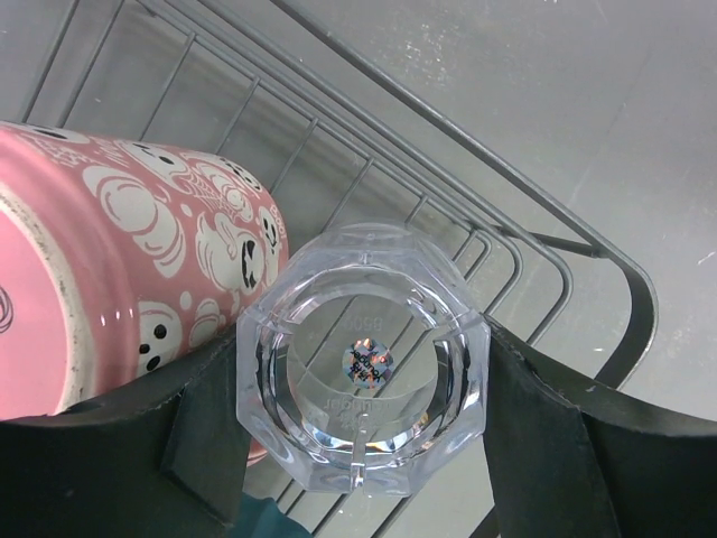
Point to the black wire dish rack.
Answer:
(510,241)

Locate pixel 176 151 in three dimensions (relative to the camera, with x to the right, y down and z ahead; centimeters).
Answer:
(-6.2, -3.9, 14.4)

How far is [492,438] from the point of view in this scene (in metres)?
0.118

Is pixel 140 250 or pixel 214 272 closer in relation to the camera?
pixel 140 250

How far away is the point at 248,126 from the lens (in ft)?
0.689

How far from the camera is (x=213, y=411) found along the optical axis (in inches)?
4.00

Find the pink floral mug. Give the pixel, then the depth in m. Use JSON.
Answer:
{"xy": [134, 247], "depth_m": 0.092}

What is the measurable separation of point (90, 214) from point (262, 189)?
102mm

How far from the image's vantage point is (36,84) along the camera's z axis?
19.8 cm

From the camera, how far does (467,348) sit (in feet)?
0.368

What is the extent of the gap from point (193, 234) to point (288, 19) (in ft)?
0.445

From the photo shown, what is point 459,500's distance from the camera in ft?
0.917

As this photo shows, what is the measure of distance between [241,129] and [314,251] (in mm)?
122

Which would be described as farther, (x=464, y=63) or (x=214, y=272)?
(x=464, y=63)

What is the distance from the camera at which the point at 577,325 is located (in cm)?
25.1

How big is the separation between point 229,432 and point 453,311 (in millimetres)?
65

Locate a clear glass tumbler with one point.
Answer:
[364, 359]

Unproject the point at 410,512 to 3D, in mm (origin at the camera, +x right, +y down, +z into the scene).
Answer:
(30, 156, 279)

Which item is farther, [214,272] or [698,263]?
[698,263]

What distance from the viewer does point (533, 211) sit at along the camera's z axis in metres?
0.231
